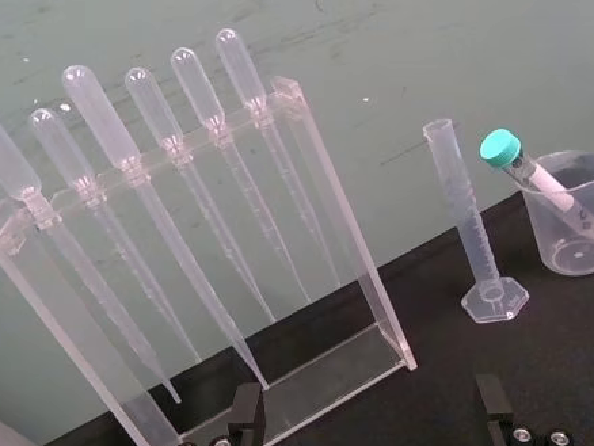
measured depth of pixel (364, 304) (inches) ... 15.1
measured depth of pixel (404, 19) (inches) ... 23.3
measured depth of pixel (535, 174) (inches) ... 11.8
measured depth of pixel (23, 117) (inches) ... 21.7
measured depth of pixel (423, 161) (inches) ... 25.8
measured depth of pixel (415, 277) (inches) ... 15.3
